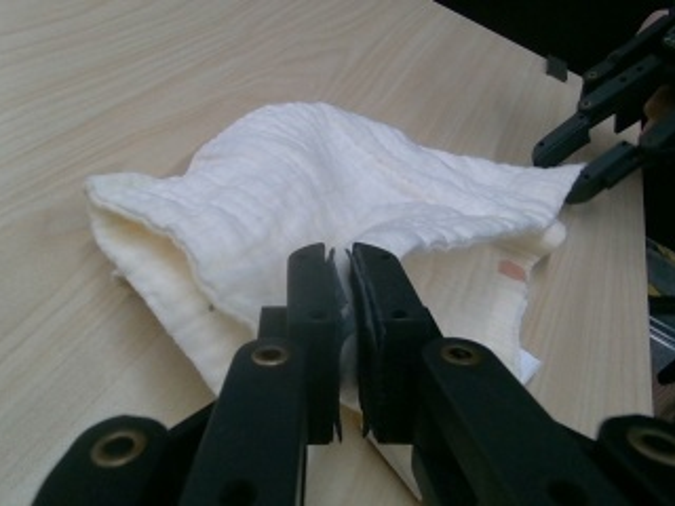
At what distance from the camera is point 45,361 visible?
136 mm

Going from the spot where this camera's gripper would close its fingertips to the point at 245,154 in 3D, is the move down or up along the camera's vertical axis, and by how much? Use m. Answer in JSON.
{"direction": "up", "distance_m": 0.046}

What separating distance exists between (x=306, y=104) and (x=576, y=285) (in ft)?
0.56

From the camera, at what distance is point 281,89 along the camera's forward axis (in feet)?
0.91

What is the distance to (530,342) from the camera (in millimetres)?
215

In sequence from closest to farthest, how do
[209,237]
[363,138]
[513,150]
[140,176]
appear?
1. [209,237]
2. [140,176]
3. [363,138]
4. [513,150]

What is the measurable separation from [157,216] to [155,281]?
22 mm

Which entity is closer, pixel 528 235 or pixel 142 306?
pixel 142 306

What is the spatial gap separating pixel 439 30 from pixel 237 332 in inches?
15.18

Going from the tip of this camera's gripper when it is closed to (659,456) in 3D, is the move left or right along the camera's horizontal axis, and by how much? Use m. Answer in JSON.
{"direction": "right", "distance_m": 0.038}

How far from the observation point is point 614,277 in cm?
27.2

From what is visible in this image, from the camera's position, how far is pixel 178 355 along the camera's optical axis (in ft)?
0.50

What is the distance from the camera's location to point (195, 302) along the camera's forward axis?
0.482ft

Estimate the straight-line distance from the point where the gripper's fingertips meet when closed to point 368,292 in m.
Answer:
0.03

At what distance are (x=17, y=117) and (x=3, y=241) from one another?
7.3 centimetres

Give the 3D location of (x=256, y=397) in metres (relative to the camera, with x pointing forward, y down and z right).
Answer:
(0.062, 0.020, -0.011)

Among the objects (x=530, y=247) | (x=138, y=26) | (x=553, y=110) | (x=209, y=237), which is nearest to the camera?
(x=209, y=237)

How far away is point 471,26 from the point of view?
18.31 inches

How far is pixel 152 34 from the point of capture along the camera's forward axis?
27.0 cm

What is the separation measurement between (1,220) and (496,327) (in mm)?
207

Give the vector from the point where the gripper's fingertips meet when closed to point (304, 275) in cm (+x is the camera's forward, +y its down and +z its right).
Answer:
(-1.7, -0.2, -0.7)

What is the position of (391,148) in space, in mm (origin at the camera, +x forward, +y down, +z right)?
(216, -49, 24)

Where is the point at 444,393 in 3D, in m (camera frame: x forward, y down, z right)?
(0.065, 0.019, 0.015)

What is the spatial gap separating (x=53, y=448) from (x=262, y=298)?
2.90 inches

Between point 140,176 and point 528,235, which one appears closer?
point 140,176

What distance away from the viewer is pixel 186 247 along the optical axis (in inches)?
5.25

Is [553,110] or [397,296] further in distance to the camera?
[553,110]
